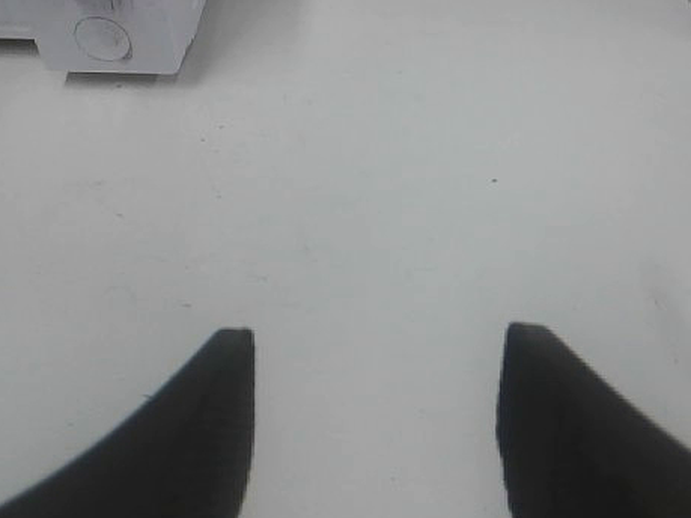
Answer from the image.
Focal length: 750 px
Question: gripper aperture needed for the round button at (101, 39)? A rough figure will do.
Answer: About 4 centimeters, judging by the image.

